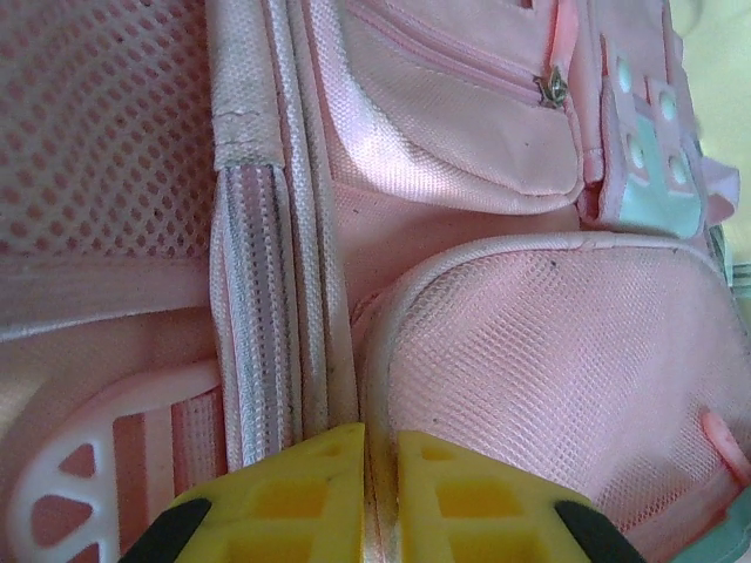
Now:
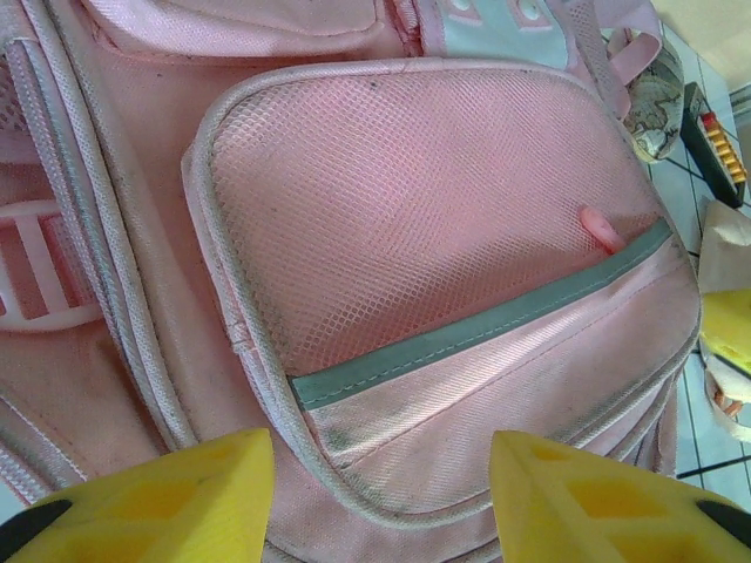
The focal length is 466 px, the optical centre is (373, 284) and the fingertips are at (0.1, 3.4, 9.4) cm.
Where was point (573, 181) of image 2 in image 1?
[701, 380]
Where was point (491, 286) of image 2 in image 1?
[627, 520]
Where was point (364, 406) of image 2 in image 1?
out of view
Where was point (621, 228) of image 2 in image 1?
[739, 438]
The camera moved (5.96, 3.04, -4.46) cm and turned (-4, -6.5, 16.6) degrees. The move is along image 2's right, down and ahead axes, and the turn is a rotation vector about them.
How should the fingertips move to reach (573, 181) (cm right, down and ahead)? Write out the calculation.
Match in image 1: (701, 380)
Lens distortion: small
Corrected for the turn = (701, 380) rotated by (4, 6.5, -16.6) degrees = (796, 240)
Parallax in x = 796 - 573 = 223 px
Pixels from centre = 796 - 373 = 423 px
Depth = (focal length · move right - pixels from centre · move ahead) / parallax = (466 · 5.96 - 423 · (-4.46)) / 223 = (2777.36 - (-1886.58)) / 223 = 4663.94 / 223 = 20.9 cm
Right of the camera = (x - centre x) · depth / focal length = (573 - 373) · 20.9 / 466 = 9.0 cm
Down from the camera = (y - centre y) · depth / focal length = (181 - 284) · 20.9 / 466 = -4.6 cm
From the fingertips = (right, down, depth) - fingertips = (9.0, -4.6, 20.9) - (0.1, 3.4, 9.4) = (8.9, -8.0, 11.5) cm
Between the fingers? no
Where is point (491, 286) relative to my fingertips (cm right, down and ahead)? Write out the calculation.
Match in image 1: (627, 520)
Lens distortion: small
Corrected for the turn = (627, 520) rotated by (4, 6.5, -16.6) degrees = (748, 405)
Parallax in x = 748 - 491 = 257 px
Pixels from centre = 748 - 373 = 375 px
Depth = (focal length · move right - pixels from centre · move ahead) / parallax = (466 · 5.96 - 375 · (-4.46)) / 257 = (2777.36 - (-1672.5)) / 257 = 4449.86 / 257 = 17.3 cm
Right of the camera = (x - centre x) · depth / focal length = (491 - 373) · 17.3 / 466 = 4.4 cm
Down from the camera = (y - centre y) · depth / focal length = (286 - 284) · 17.3 / 466 = 0.1 cm
From the fingertips = (right, down, depth) - fingertips = (4.4, 0.1, 17.3) - (0.1, 3.4, 9.4) = (4.3, -3.3, 7.9) cm
Between the fingers? no
